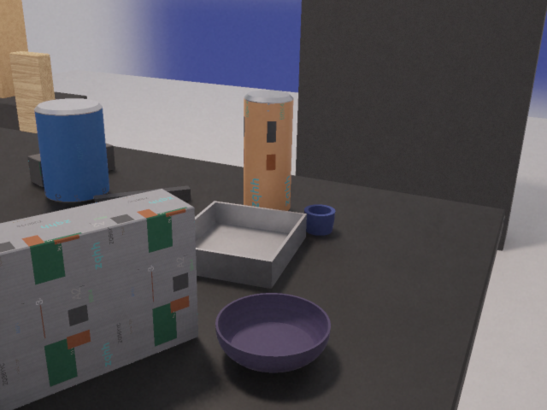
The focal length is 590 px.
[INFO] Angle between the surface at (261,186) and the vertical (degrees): 0
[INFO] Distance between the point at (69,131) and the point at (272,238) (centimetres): 25.6
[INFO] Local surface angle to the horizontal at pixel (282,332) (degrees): 0
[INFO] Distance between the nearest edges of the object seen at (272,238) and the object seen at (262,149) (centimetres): 2.9
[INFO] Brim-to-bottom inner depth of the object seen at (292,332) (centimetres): 1.9
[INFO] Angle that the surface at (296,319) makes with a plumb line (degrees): 41
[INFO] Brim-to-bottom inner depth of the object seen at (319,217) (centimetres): 1.7
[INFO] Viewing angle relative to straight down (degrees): 69
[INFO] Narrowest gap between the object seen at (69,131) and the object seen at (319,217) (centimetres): 24.6
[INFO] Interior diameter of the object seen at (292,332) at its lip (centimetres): 7.7
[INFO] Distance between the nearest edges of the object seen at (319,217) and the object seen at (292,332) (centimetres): 16.8
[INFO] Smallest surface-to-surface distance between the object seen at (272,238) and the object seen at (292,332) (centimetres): 5.1
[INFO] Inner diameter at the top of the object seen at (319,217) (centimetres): 2.5
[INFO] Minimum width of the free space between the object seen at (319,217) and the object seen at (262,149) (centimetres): 3.3
